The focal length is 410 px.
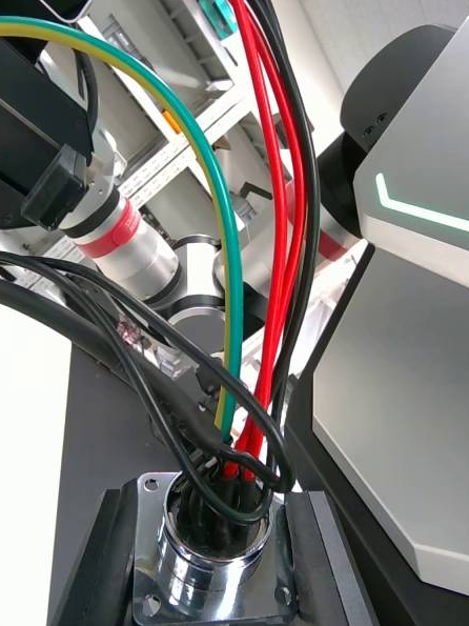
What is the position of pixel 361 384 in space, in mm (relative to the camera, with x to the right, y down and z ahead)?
(56, 32, 183)

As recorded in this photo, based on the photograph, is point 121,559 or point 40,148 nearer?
point 121,559

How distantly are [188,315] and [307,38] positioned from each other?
3010 millimetres

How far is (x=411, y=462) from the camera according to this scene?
149 millimetres

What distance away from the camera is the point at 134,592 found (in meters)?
0.08

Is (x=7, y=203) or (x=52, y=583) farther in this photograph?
(x=52, y=583)

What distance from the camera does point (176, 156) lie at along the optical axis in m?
2.11

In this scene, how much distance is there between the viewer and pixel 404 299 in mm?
182

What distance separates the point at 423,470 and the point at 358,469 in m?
0.03

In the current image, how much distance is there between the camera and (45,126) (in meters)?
0.17

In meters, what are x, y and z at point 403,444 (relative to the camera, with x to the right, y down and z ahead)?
(0.063, 0.049, 0.154)

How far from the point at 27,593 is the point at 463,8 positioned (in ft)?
9.42

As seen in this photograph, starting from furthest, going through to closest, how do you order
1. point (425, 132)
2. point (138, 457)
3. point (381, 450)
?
1. point (138, 457)
2. point (425, 132)
3. point (381, 450)

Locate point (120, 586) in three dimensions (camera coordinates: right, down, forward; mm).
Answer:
(-22, 54, 79)

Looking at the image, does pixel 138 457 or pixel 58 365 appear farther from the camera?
pixel 138 457

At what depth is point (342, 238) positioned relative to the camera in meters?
0.40

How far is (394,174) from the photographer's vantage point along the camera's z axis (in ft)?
0.65

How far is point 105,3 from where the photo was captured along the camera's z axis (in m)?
2.21

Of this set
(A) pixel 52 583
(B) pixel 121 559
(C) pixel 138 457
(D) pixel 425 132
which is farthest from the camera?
(C) pixel 138 457

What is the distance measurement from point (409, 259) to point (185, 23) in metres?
2.71

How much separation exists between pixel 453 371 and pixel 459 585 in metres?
0.07

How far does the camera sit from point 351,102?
0.34m

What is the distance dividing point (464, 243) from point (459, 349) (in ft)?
0.13
